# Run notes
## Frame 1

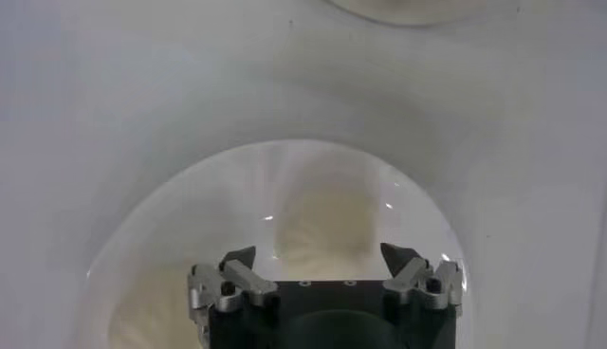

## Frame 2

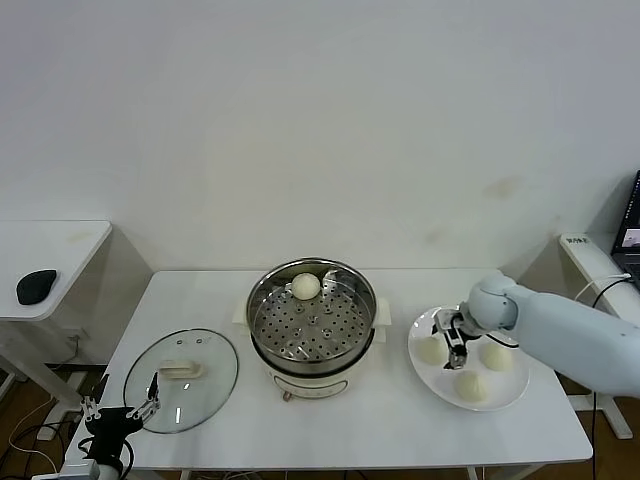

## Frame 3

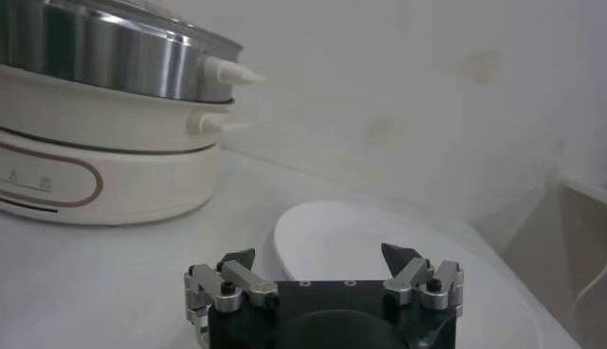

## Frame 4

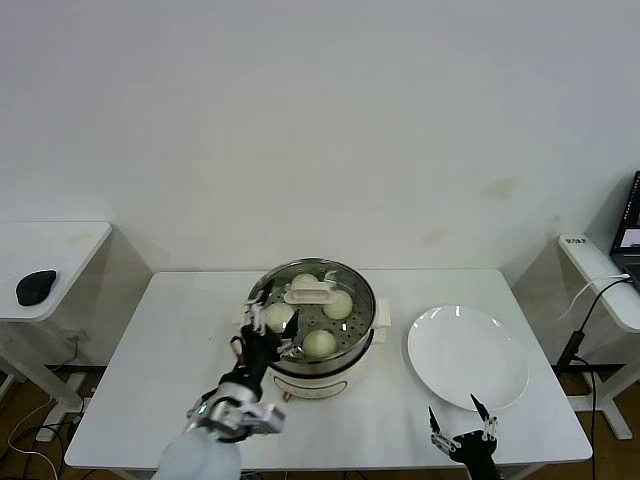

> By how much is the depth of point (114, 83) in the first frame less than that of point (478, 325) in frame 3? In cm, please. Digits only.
11.2
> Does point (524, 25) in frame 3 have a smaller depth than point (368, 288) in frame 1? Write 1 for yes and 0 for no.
0
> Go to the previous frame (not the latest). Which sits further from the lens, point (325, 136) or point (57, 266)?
point (325, 136)
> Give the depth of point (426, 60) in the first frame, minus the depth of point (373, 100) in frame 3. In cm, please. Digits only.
-37.5
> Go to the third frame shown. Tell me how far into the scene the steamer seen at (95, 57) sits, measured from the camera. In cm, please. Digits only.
26.3
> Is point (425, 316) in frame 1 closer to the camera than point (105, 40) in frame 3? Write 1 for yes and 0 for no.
1
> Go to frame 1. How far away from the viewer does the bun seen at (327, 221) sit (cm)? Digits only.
25.5
